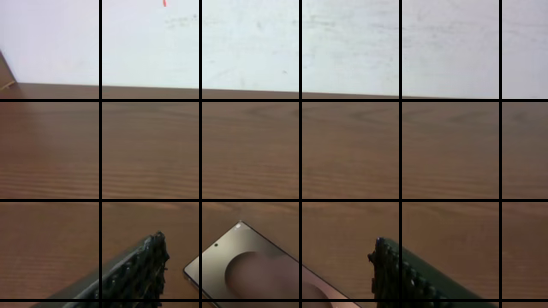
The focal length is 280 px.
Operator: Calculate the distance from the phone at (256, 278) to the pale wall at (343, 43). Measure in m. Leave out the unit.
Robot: 0.476
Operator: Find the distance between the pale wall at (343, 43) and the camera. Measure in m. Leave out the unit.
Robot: 0.551
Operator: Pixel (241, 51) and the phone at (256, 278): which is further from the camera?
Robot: pixel (241, 51)
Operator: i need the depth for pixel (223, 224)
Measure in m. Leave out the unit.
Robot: 0.303
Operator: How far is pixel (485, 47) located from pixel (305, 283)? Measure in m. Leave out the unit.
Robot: 0.606
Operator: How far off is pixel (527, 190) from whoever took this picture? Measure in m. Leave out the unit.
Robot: 0.372
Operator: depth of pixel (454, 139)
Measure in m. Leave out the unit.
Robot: 0.472
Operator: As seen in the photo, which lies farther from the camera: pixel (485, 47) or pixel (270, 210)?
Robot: pixel (485, 47)
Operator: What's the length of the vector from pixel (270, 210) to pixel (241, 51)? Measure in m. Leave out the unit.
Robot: 0.364
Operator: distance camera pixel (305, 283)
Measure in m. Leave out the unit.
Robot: 0.243
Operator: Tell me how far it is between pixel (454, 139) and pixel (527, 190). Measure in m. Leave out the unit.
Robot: 0.129
